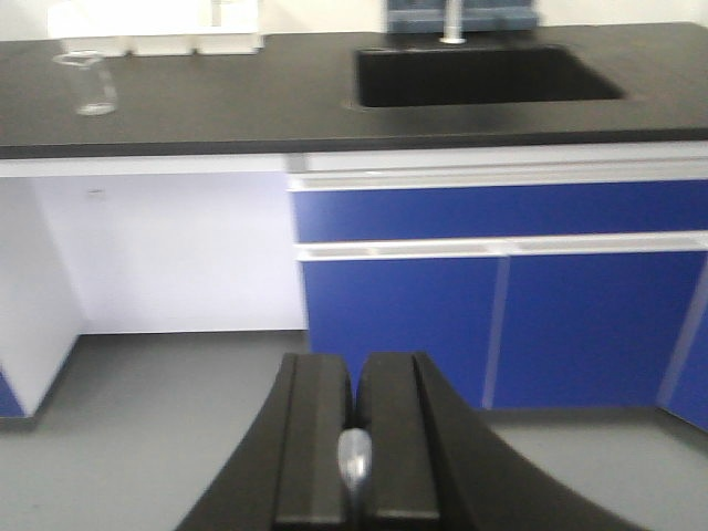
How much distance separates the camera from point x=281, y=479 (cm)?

Roughly 7.9 centimetres from the viewpoint.

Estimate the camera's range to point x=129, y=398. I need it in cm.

Estimated at 140.6 centimetres.

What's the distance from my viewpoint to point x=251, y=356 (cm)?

It's roughly 151.8 centimetres from the lens.

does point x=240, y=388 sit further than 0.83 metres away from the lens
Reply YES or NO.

YES.

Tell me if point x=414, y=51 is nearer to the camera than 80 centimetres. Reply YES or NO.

NO.

